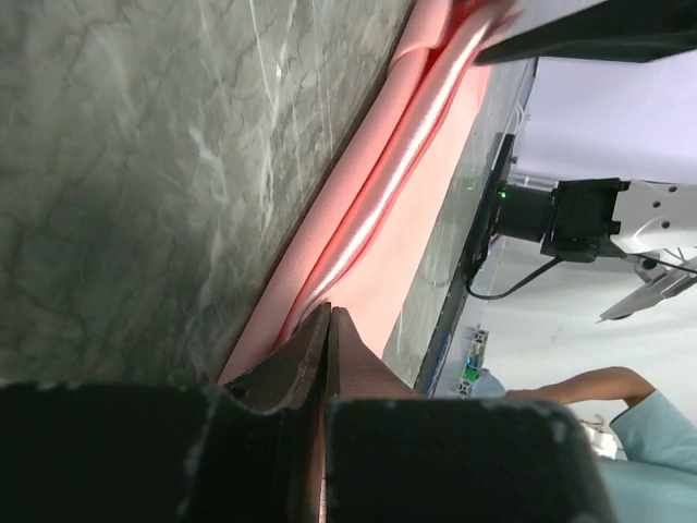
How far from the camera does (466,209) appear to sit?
0.41 meters

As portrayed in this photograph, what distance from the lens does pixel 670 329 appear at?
1.26 meters

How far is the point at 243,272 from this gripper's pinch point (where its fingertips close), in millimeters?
46

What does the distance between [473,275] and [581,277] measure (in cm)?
94.0

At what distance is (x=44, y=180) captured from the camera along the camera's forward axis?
0.06 meters

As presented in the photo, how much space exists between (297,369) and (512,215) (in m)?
0.47

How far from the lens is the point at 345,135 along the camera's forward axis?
14.5 cm

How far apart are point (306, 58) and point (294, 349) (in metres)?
0.08

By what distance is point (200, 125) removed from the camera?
86mm

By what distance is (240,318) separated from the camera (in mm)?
115

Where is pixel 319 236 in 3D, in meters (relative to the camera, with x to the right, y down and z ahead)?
(-0.009, -0.008, 0.133)

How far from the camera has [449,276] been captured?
40.7 centimetres

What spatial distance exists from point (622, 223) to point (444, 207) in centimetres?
23.5

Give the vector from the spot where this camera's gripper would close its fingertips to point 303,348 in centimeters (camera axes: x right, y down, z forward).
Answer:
(-0.4, 0.2, -4.9)

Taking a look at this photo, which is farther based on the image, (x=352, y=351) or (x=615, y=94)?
(x=615, y=94)

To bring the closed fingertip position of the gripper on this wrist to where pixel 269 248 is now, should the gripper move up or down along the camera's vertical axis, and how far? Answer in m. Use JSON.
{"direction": "up", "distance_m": 0.022}

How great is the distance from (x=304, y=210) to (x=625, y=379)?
94.3cm

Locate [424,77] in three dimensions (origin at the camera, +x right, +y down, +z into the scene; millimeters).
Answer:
(30, -73, 167)

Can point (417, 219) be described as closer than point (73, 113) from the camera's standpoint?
No

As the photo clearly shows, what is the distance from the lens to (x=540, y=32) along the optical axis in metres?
0.16

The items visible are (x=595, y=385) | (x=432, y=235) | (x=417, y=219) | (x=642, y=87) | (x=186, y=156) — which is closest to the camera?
(x=186, y=156)

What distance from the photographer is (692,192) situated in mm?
385

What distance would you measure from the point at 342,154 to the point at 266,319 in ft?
0.20

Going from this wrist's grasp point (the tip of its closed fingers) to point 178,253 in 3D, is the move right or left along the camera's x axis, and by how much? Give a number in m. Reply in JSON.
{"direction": "left", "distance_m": 0.029}

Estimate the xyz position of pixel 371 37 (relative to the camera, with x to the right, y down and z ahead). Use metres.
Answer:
(0.008, -0.077, 0.144)

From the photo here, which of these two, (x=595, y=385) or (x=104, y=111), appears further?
(x=595, y=385)

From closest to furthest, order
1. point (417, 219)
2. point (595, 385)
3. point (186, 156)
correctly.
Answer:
point (186, 156) < point (417, 219) < point (595, 385)
